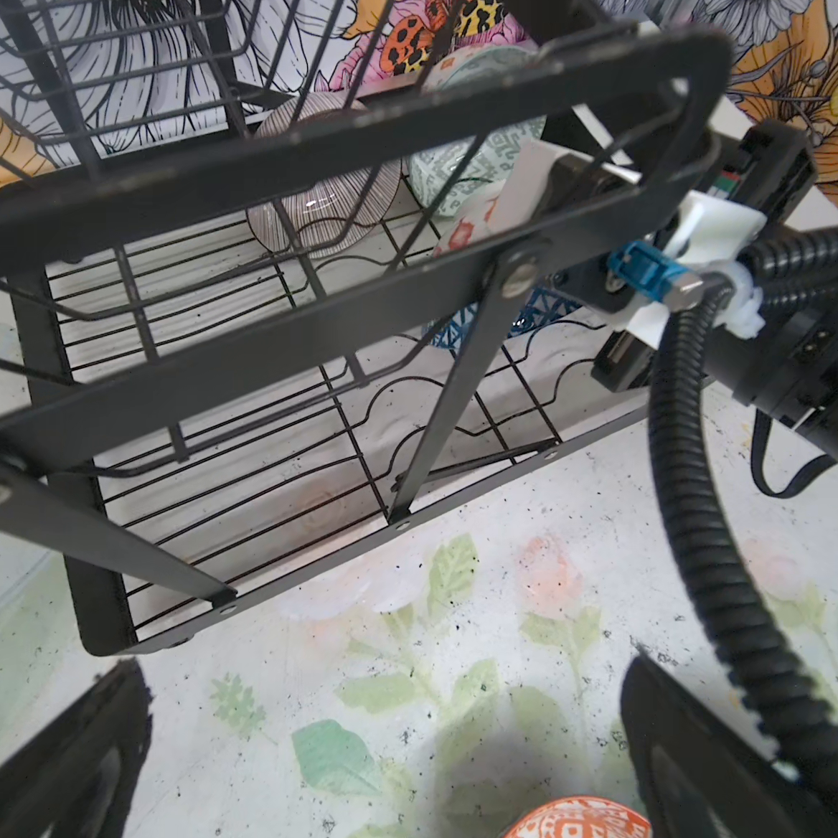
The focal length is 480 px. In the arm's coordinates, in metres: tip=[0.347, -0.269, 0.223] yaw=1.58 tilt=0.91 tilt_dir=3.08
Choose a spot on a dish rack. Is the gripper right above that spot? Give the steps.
Dish rack: pixel (220, 497)
Spot straight below the gripper: (353, 672)
Error right in the picture ≈ -0.086 m
Error up in the picture ≈ 0.096 m
Picture right, in the arm's axes = (cos(yaw), sin(yaw)) = (cos(1.58), sin(1.58)) = (-0.009, 1.000)
Picture up, in the arm's axes = (-sin(yaw), cos(yaw)) = (-1.000, -0.009)
Move = error right * picture right + error up * picture up = -0.086 * (-0.009, 1.000) + 0.096 * (-1.000, -0.009) = (-0.095, -0.087) m
New position = tip + move = (0.347, -0.269) + (-0.095, -0.087) = (0.252, -0.356) m
Length of the move = sqrt((-0.095)^2 + (-0.087)^2) = 0.129 m
Lined up (within 0.02 m)? 0.129 >= 0.02, so no
